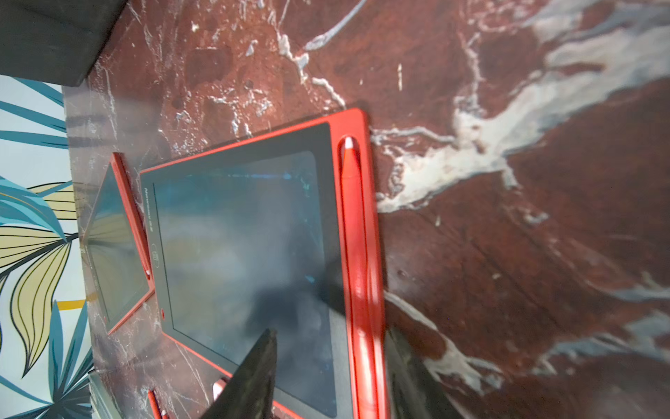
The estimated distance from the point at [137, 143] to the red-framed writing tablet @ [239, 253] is 168mm.
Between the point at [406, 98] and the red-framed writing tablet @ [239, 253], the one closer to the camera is the point at [406, 98].
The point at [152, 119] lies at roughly 192mm from the camera.
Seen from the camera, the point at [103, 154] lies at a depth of 272mm.
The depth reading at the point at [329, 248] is 104mm.
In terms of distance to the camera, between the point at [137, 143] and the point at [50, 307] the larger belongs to the point at [50, 307].
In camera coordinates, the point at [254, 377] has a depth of 70mm.
